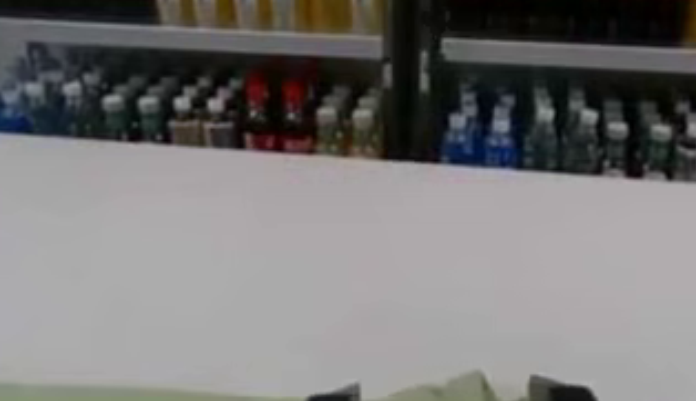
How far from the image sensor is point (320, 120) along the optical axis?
145.0 cm

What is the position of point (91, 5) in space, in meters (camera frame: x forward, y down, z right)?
(1.475, -0.366, -0.478)

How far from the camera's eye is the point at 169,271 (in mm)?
520

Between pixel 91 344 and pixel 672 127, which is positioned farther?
pixel 672 127

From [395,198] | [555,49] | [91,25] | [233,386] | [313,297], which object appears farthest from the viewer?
[91,25]

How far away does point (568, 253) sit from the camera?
1.718ft

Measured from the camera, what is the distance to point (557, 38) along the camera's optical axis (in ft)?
4.269

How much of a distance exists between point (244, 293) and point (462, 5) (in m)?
0.969

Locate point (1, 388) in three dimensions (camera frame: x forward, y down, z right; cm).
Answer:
(41.8, 10.4, -18.8)

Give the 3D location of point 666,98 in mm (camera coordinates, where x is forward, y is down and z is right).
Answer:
(1479, -213, 663)

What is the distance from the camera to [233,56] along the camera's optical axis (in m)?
1.659

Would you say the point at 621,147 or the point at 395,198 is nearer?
the point at 395,198

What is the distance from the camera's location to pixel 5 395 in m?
0.412

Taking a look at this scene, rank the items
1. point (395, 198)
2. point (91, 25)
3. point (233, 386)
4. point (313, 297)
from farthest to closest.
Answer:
point (91, 25) → point (395, 198) → point (313, 297) → point (233, 386)

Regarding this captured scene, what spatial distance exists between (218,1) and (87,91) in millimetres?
355

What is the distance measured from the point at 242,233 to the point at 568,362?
10.31 inches

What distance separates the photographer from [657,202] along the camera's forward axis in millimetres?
587

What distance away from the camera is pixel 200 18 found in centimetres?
143.1

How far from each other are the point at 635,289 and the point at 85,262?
1.249 ft

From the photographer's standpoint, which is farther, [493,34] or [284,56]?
[284,56]

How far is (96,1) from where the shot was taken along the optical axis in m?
1.475

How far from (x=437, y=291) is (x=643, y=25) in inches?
39.46

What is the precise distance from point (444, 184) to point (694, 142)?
2.906 feet
